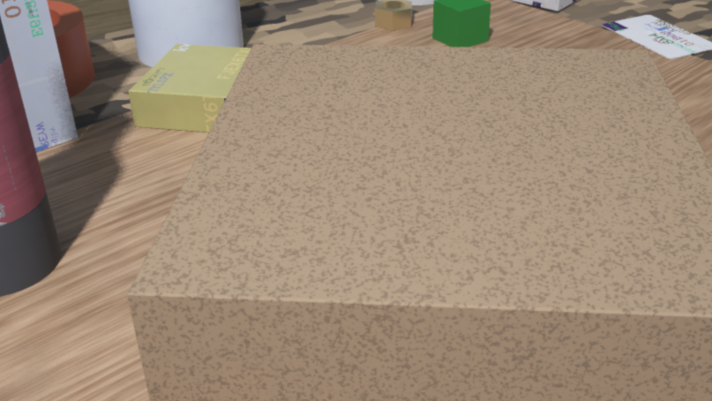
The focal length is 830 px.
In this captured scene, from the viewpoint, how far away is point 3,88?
0.381 metres

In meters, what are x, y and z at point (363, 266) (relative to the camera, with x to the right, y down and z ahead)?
(0.003, 0.024, 0.299)

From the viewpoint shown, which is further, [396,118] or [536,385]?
[396,118]

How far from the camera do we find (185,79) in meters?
0.574

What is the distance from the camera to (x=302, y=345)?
29.5cm

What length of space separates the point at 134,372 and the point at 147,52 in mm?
359

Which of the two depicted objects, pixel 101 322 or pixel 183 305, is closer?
pixel 183 305

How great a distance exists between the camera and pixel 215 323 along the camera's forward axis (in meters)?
0.293

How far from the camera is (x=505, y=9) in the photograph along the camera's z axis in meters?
0.763

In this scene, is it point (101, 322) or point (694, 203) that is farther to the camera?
point (101, 322)

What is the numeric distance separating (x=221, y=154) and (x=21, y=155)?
0.104 metres

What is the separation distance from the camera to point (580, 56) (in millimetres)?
460

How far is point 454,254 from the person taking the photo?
304 mm

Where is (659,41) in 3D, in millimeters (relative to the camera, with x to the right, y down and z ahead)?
(253, -133, 688)

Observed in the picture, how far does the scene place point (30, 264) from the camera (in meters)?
0.420

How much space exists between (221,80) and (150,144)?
0.065 meters

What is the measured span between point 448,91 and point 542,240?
13.6 cm

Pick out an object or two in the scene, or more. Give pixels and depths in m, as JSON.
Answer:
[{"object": "cube", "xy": [460, 20], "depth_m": 0.669}, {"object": "nut", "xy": [393, 14], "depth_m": 0.714}, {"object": "box", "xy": [186, 87], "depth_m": 0.561}, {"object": "card", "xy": [660, 36], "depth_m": 0.696}]
